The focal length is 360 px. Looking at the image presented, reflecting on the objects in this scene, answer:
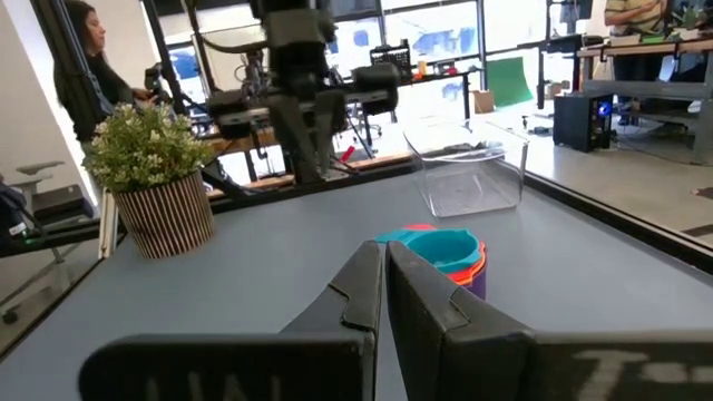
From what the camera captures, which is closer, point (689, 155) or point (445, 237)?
point (445, 237)

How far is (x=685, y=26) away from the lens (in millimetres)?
2489

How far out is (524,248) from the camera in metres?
0.437

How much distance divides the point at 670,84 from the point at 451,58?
2.162m

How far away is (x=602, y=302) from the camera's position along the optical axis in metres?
0.338

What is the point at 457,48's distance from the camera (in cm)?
417.6

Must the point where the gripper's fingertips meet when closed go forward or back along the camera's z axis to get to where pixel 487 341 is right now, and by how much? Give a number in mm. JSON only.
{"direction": "back", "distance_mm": 58}

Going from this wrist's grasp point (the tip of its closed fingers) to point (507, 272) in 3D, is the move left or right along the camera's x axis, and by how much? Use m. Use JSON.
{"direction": "right", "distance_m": 0.157}

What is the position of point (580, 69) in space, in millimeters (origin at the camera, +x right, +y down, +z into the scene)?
(2153, -1280, 3460)

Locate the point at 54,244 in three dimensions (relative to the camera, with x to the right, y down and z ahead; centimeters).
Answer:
(-62.8, 8.5, 75.2)

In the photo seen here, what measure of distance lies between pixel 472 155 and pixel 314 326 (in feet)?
1.587

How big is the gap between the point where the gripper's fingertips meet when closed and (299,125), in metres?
0.234

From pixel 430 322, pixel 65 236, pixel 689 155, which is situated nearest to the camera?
pixel 430 322

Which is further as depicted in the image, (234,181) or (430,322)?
(234,181)

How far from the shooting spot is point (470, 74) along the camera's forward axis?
4.270m

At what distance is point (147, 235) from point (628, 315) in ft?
2.051

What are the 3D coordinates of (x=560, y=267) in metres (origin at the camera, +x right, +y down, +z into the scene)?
(0.222, 0.070, 0.393)

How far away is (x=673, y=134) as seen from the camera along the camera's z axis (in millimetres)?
3007

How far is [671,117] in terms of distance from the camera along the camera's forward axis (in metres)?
2.660

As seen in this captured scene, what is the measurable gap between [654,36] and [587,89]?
1.950 feet

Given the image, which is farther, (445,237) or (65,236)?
(65,236)

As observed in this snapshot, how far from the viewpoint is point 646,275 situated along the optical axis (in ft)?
1.192

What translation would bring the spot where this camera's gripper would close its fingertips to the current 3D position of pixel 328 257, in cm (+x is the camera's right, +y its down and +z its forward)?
(-4.9, 5.7, 39.7)

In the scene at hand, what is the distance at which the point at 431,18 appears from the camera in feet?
13.275

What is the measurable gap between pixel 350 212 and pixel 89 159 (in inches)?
16.09

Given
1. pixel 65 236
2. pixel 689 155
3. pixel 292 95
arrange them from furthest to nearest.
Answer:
pixel 689 155, pixel 65 236, pixel 292 95

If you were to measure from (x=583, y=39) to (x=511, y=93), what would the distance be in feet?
3.547
